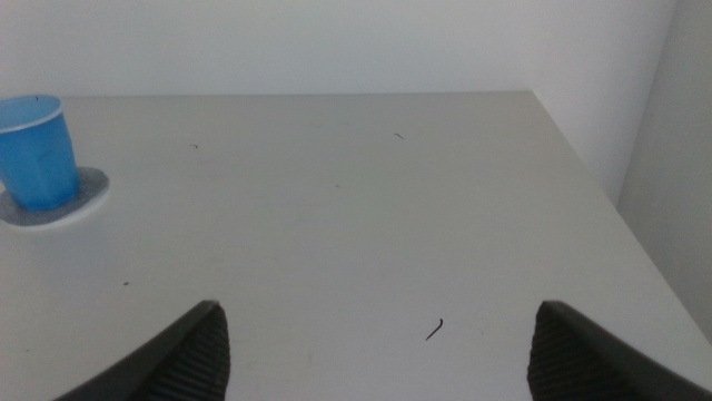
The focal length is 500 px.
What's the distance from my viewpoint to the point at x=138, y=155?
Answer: Around 0.511 m.
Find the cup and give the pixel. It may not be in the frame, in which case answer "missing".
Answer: x=36, y=150
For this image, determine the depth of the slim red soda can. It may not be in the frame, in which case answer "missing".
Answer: missing
